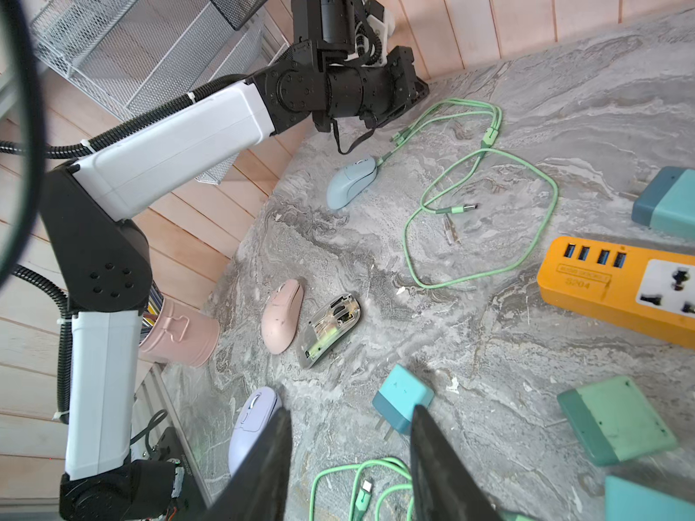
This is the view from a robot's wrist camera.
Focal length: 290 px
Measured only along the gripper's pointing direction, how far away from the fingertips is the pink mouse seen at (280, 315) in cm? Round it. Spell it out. twenty-nine centimetres
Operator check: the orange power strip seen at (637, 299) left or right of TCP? right
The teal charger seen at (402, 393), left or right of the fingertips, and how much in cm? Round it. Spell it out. right by five centimetres
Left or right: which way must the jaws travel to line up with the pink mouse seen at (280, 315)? left
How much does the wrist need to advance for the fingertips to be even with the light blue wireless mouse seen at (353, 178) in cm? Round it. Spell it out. forty-four centimetres
